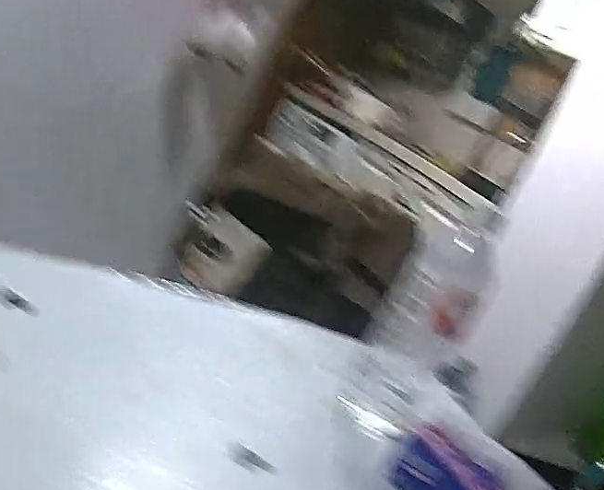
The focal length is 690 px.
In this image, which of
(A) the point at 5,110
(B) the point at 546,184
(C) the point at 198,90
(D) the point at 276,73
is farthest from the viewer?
(D) the point at 276,73

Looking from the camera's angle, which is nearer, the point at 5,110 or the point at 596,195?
the point at 5,110

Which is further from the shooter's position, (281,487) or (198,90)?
(198,90)

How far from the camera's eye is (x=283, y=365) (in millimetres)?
639

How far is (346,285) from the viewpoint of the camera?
53.67 inches

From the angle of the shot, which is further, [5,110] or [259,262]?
[259,262]

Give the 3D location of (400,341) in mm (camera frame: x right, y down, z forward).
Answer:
(86, 81, 596)

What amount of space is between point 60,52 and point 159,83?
0.179 metres

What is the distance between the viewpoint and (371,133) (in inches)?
108.23

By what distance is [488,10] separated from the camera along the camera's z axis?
2926 mm

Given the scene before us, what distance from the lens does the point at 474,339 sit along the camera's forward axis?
2002 millimetres

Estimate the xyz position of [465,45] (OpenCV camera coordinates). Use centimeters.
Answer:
(78.0, -95.8, 308.1)

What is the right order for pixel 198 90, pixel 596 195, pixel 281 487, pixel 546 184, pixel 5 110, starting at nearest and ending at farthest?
pixel 281 487, pixel 5 110, pixel 198 90, pixel 596 195, pixel 546 184

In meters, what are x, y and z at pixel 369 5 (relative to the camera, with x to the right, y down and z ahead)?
(0.391, -1.261, 3.435)

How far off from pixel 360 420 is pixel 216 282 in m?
0.675

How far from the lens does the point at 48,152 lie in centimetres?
112.3

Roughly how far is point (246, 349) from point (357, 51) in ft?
10.192

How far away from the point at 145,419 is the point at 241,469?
2.90 inches

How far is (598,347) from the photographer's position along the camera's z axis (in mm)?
1827

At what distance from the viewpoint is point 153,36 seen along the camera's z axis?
1119 millimetres

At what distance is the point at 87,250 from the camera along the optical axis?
1.219m

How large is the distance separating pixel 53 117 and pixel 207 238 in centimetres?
35.7

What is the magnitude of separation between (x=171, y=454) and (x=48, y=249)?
85.3 centimetres
